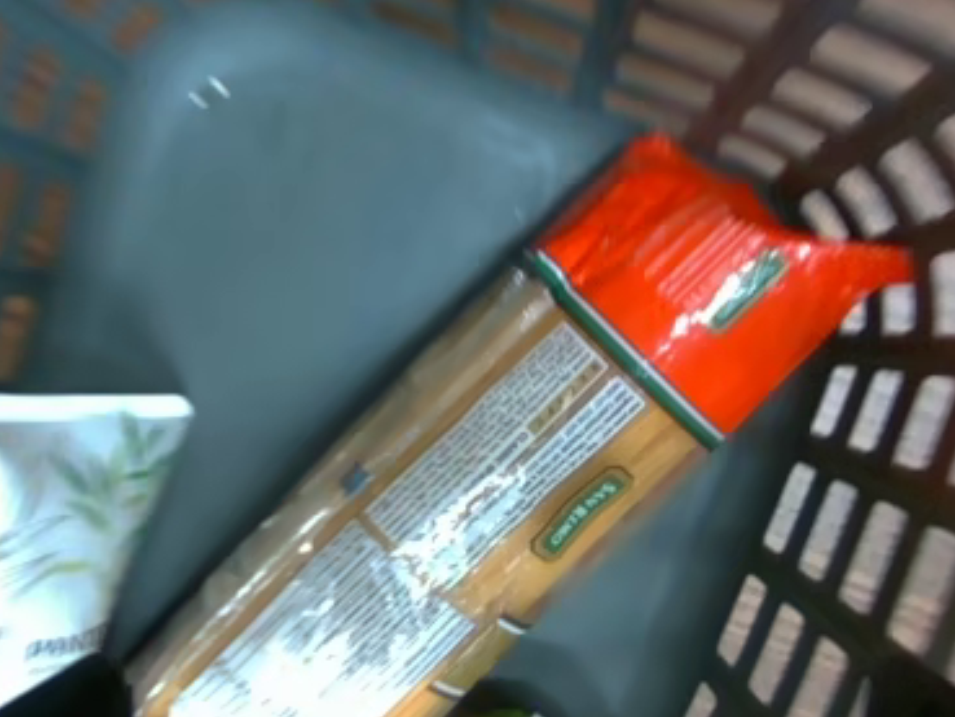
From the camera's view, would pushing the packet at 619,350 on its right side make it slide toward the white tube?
yes

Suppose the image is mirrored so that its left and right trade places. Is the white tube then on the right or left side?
right

